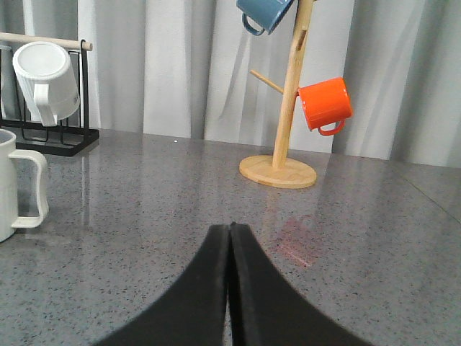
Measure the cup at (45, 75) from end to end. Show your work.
Real span ≈ 11.7 cm
Edge pixels: (35, 42), (59, 119)
Apparent span = √((59 - 35)² + (119 - 42)²) = 81 px
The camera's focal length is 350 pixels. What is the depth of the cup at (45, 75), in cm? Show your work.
Distance from the camera = focal length · real span / apparent span = 350 · 11.7 / 81 = 50.6 cm
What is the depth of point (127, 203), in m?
0.44
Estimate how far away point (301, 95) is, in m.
0.55
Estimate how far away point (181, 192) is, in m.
0.49
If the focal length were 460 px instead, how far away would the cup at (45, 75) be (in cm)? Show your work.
Distance from the camera = focal length · real span / apparent span = 460 · 11.7 / 81 = 66.4 cm
